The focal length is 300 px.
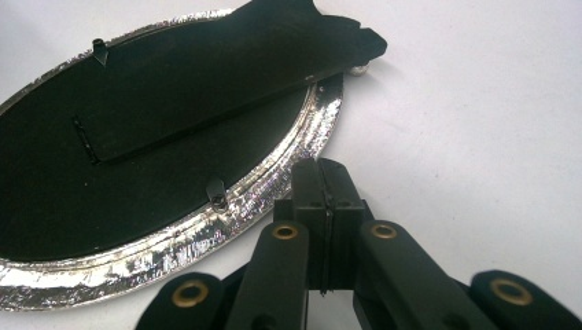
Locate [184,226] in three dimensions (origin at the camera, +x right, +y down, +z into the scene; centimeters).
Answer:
(-3.6, 2.1, 10.2)

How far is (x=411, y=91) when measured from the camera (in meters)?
0.14

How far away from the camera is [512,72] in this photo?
146 mm

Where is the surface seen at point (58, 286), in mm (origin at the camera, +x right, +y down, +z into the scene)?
(-74, 39, 95)

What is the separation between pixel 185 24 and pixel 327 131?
9.2 cm

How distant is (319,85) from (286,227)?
0.258 ft

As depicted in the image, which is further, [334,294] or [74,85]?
[74,85]

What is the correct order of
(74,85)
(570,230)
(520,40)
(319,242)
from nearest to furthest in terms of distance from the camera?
(319,242) < (570,230) < (74,85) < (520,40)

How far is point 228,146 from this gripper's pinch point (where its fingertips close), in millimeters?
36

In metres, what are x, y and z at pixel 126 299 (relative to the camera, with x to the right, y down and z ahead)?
(-0.055, 0.045, 0.099)

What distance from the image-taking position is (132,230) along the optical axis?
0.10 m

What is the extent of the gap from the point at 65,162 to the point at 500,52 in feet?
0.68

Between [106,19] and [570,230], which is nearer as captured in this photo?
[570,230]

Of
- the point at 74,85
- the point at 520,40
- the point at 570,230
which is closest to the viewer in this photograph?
the point at 570,230

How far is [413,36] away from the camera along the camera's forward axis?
16.0 cm

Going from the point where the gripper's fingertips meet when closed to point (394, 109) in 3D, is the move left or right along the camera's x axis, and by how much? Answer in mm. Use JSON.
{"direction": "right", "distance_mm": 39}

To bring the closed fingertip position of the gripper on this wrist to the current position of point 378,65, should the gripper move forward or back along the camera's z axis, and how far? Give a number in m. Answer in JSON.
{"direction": "forward", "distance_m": 0.037}

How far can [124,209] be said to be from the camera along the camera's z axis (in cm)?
10.4

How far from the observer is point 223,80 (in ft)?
0.42

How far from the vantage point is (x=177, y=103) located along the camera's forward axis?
0.405 feet

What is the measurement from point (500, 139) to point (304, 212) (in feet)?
0.34

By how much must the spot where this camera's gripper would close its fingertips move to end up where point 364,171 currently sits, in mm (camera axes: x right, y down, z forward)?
(21, -4, 8)

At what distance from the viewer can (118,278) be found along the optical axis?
0.10m

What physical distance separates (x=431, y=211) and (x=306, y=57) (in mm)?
82

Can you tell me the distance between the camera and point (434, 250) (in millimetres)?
104

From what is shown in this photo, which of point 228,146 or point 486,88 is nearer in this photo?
point 228,146
